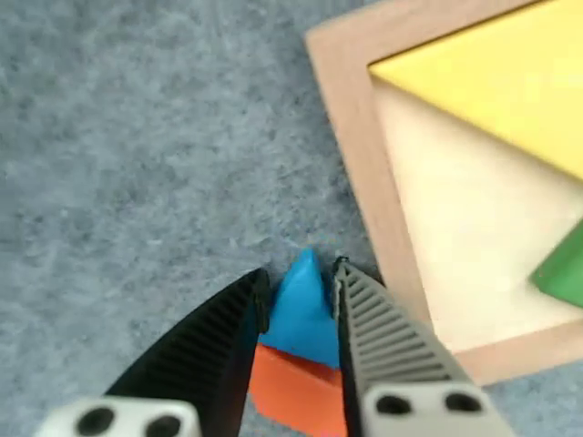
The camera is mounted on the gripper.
more distant: the point at (150, 249) or the point at (497, 386): point at (497, 386)
camera depth of the point at (373, 420) (mm): 69
the point at (138, 416) distance to camera (mm): 71
the point at (85, 77) depth (mm): 88
sensor-to-point at (89, 200) distance (mm): 104
the point at (545, 309) z distance from camera (mm): 127
real distance the point at (545, 309) to the point at (497, 386) (mm): 44
